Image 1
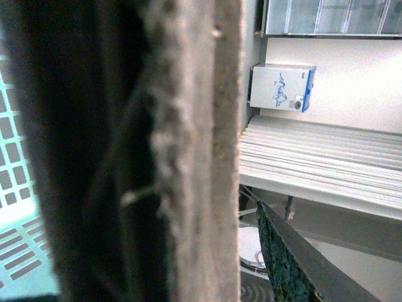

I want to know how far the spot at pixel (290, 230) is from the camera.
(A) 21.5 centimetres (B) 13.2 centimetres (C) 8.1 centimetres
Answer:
C
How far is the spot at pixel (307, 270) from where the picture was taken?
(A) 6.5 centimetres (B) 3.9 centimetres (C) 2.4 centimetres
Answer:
A
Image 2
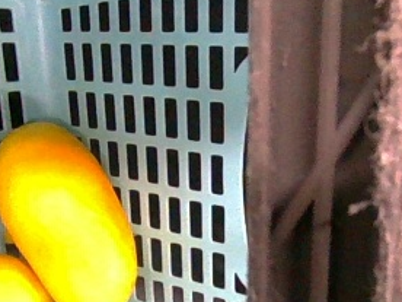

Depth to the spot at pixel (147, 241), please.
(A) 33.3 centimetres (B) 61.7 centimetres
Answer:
A
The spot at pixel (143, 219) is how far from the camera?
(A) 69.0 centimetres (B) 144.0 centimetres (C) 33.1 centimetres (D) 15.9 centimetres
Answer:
C
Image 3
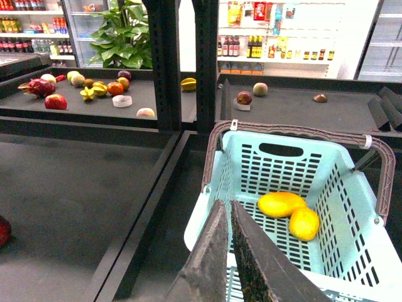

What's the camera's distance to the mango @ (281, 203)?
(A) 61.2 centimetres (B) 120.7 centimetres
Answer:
A
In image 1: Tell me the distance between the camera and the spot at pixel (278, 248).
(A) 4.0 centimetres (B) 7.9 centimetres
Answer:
B
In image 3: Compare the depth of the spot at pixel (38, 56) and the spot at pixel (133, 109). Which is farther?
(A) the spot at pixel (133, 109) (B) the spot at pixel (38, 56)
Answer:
B
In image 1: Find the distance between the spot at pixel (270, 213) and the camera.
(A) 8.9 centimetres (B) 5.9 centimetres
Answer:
A
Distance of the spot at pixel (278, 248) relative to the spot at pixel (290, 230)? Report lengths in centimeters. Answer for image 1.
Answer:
0.7 centimetres
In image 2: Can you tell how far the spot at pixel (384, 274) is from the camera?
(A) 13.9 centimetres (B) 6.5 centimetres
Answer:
B
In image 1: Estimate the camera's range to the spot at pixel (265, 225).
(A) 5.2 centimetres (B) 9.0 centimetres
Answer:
B
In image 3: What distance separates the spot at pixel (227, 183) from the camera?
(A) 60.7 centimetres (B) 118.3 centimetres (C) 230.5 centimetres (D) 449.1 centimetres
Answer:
A
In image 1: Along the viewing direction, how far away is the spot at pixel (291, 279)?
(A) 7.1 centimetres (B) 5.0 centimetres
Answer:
A
